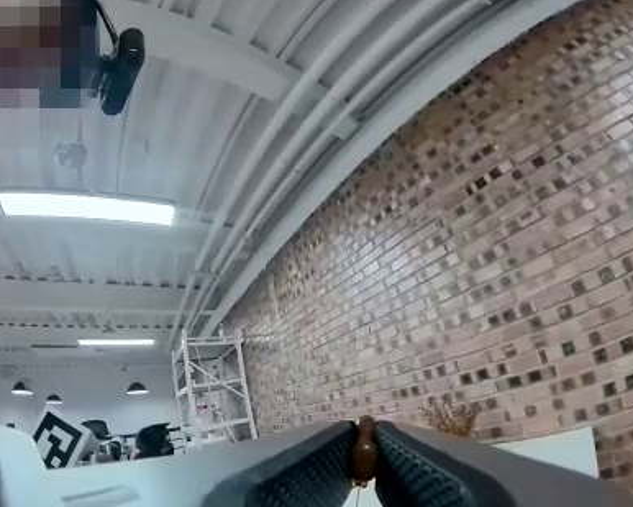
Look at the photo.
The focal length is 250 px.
The depth of pixel x=245, y=368 is 253 cm.
The depth of the spoon at x=361, y=453 is 8 cm.
The depth of pixel x=286, y=89 is 137 cm.
The depth of pixel x=391, y=291 is 117 cm.
The depth of pixel x=154, y=219 is 159 cm.
The depth of pixel x=514, y=333 is 67 cm.
Comparing pixel x=322, y=240 and pixel x=418, y=371, the smaller distance from the camera belongs to pixel x=418, y=371.
From the spoon at x=361, y=453 to pixel x=391, y=291 it is 115 cm.
